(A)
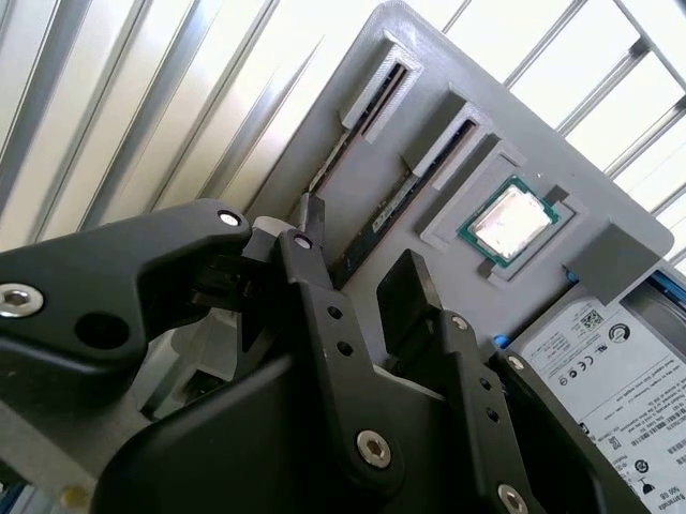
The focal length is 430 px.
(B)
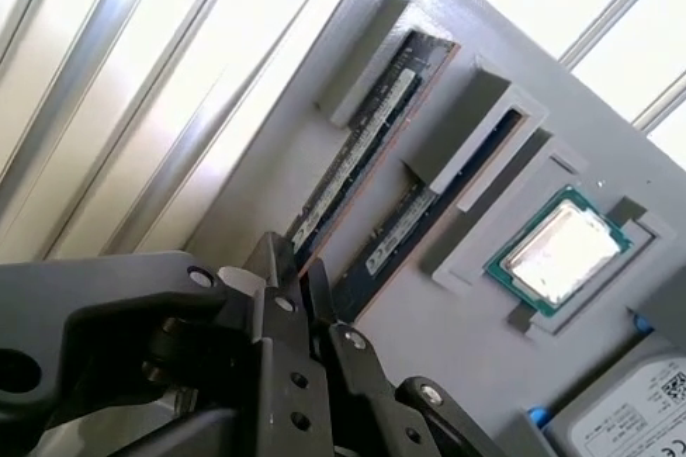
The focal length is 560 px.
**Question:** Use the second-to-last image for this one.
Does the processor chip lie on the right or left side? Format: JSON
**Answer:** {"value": "right"}

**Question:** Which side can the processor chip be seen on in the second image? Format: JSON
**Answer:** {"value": "right"}

